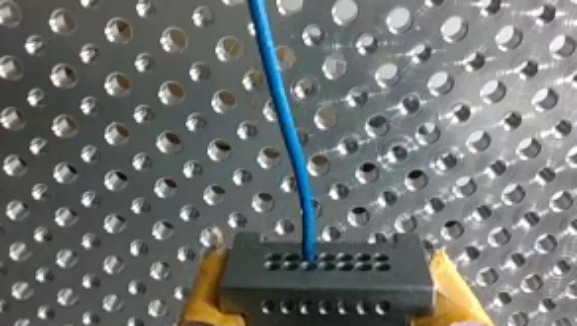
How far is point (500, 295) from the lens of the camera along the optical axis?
261mm

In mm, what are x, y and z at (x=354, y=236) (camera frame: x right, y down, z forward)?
(28, 31, 250)

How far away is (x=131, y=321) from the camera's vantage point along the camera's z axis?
27.6cm

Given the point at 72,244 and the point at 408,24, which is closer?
the point at 408,24

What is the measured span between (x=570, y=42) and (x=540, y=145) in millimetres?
40

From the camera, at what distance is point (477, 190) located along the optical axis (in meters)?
0.24

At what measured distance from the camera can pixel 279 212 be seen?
9.76 inches

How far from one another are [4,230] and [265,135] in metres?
0.12

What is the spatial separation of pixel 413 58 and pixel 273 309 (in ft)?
0.44

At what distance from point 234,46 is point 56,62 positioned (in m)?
0.07

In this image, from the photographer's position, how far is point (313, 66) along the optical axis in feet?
0.73

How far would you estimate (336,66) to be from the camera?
0.734 ft

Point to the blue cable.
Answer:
(279, 101)

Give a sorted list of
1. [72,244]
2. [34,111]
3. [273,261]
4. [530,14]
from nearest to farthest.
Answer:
[273,261] < [530,14] < [34,111] < [72,244]

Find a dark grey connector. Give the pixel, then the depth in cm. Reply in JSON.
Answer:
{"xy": [329, 275], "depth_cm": 11.7}

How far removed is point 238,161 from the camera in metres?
0.24

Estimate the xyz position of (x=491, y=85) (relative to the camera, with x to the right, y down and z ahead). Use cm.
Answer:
(7.8, -3.0, 22.6)

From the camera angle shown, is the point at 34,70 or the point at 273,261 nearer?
the point at 273,261

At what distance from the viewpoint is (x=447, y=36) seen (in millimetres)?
219
